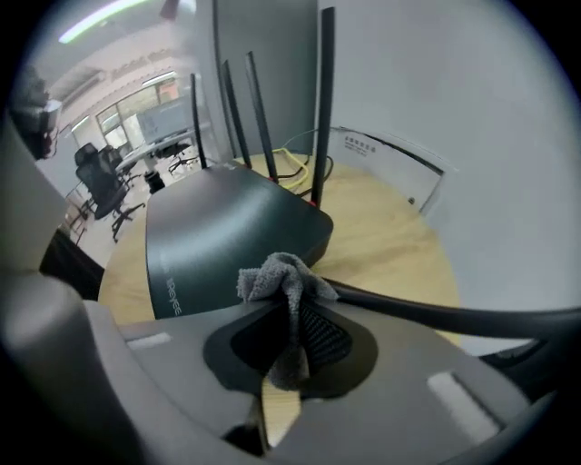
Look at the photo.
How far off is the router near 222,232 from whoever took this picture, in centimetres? 11.6 cm
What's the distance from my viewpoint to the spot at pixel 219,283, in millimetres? 87 mm
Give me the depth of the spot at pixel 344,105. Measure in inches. 10.9 in
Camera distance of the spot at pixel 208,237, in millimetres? 113 mm
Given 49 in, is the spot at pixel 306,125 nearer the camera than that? yes
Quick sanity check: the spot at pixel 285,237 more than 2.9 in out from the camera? yes
